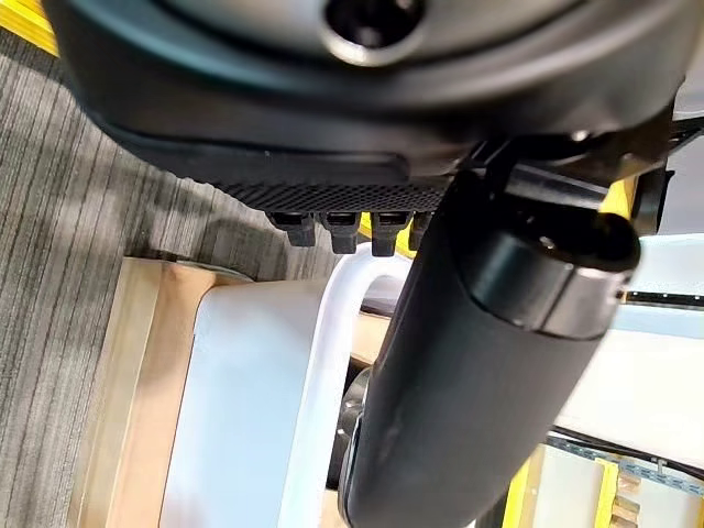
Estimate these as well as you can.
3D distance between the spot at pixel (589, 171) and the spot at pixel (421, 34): 4.0 centimetres
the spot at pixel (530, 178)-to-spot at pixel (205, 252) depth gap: 54.5 centimetres
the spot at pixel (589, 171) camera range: 6.1 centimetres
